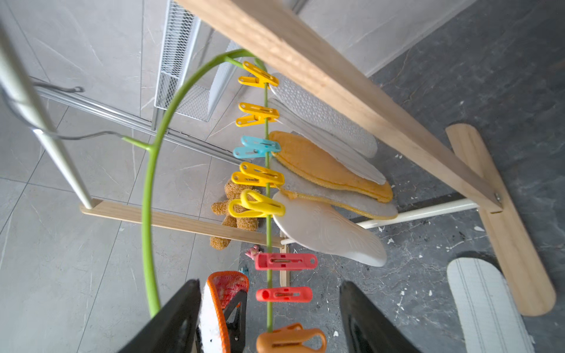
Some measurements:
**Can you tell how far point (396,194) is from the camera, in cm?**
Depth: 35.4 cm.

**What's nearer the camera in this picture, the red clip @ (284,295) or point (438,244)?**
It looks like the red clip @ (284,295) is nearer.

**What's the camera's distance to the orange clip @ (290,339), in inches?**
It's roughly 6.3 in from the lens.

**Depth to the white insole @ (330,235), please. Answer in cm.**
23.4 cm from the camera.

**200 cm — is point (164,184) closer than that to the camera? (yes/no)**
yes

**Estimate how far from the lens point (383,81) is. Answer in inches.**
Roughly 17.3 in from the viewpoint.

